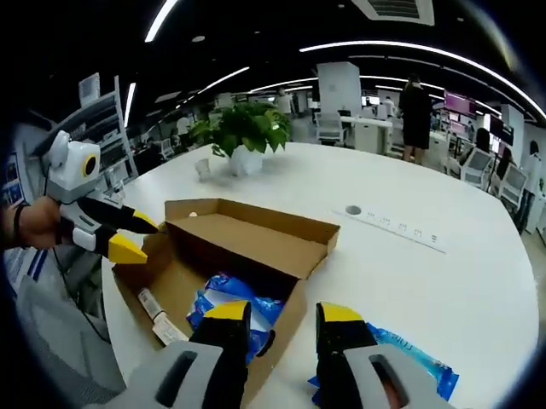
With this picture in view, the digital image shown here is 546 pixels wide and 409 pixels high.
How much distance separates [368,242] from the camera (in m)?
0.326

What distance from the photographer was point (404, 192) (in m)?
0.467

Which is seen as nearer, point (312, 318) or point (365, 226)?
point (312, 318)

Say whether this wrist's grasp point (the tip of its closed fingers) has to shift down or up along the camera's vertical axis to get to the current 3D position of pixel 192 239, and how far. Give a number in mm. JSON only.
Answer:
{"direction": "up", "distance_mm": 22}

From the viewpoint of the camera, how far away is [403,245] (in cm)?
30.2

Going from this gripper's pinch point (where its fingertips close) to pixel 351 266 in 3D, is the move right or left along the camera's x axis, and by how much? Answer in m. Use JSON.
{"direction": "right", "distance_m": 0.109}

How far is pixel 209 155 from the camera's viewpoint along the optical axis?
1158 millimetres

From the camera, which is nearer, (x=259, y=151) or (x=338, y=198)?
(x=338, y=198)

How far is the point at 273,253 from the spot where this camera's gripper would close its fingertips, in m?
0.114

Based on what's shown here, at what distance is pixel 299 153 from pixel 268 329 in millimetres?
847

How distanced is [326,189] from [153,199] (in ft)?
2.292

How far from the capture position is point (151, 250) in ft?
0.914

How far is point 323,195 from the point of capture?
1.616 ft

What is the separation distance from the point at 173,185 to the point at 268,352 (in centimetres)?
84.2

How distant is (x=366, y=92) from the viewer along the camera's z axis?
423.7cm

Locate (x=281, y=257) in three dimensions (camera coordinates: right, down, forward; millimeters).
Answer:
(1, 50, 228)

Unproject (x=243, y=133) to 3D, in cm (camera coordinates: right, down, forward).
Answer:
(-12.6, -28.6, 54.6)

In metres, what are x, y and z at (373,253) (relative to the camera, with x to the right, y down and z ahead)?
(0.171, 0.065, 0.301)

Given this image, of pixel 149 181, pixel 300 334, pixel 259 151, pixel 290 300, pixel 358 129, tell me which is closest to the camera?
pixel 290 300

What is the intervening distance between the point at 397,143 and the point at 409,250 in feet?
9.122

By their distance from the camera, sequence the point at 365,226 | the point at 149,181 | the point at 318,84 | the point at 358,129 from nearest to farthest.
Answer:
the point at 365,226 → the point at 149,181 → the point at 358,129 → the point at 318,84

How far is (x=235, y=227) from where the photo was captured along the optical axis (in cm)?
33.5

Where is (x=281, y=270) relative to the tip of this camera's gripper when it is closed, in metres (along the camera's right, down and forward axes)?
(-0.011, 0.000, 0.062)

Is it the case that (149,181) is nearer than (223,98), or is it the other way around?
(149,181)

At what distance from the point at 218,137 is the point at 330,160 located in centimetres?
47.5

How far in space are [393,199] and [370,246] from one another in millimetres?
222

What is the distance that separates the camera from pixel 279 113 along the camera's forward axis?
0.572m
